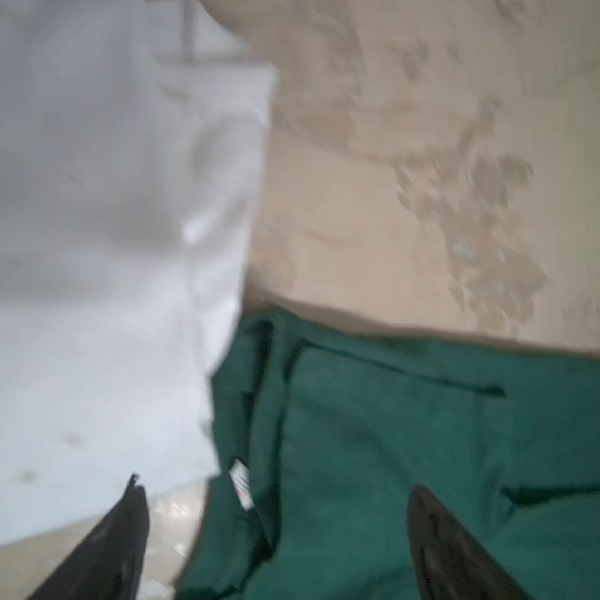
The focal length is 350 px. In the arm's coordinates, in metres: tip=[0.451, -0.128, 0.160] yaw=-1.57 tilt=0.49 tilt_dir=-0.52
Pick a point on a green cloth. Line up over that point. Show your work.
Green cloth: pixel (561, 451)
Going straight down, the gripper lands at: (218, 371)
Offset right in the picture ≈ 0.307 m
Offset up in the picture ≈ -0.088 m
Picture right, in the arm's axes = (cos(yaw), sin(yaw)) = (cos(-1.57), sin(-1.57)) = (0.001, -1.000)
Picture up, in the arm's axes = (-sin(yaw), cos(yaw)) = (1.000, 0.001)
Move = offset right × picture right + offset up × picture up = 0.307 × (0.001, -1.000) + (-0.088) × (1.000, 0.001) = (-0.088, -0.307) m
Target = tip + move = (0.451, -0.128) + (-0.088, -0.307) = (0.363, -0.435) m
Length of the move = √((-0.088)² + (-0.307)²) = 0.319 m
Lined up to begin with (within 0.02 m)? 0.319 ≥ 0.02, so no
